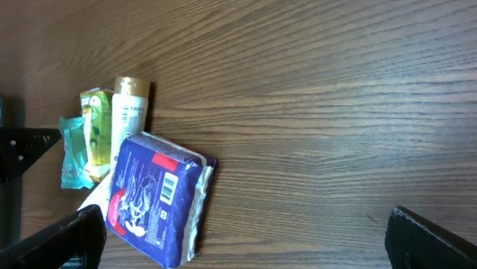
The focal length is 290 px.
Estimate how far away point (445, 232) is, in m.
0.073
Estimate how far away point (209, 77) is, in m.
0.380
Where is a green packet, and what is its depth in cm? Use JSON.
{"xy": [97, 97], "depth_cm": 42.4}
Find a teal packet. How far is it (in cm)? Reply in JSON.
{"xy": [75, 179], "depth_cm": 46.8}
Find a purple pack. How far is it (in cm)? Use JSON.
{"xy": [163, 174], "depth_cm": 33.1}
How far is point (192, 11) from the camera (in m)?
0.403
